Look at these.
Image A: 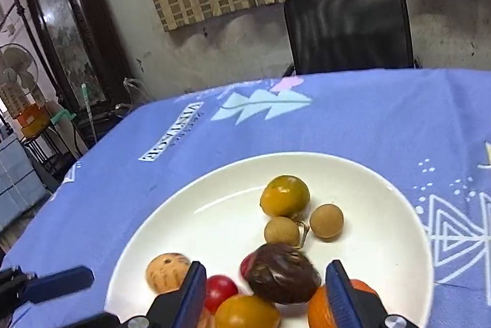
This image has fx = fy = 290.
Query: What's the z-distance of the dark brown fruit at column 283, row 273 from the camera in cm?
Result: 16.9
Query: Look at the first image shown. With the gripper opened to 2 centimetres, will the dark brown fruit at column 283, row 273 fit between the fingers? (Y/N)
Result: N.
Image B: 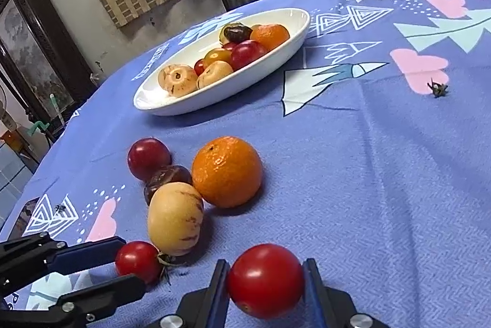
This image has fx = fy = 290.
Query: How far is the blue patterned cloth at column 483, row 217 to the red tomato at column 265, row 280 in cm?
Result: 11.3
